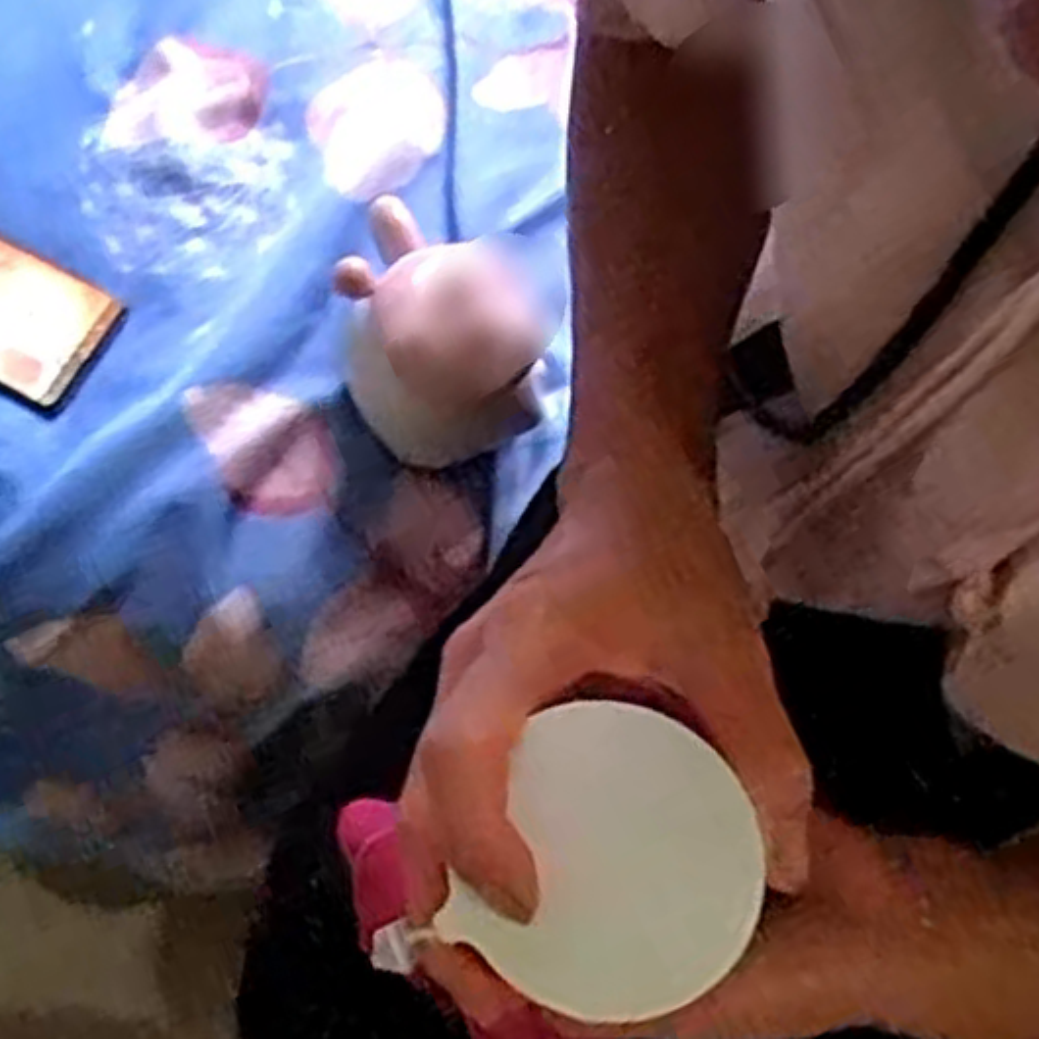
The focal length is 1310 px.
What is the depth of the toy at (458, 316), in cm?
65.6
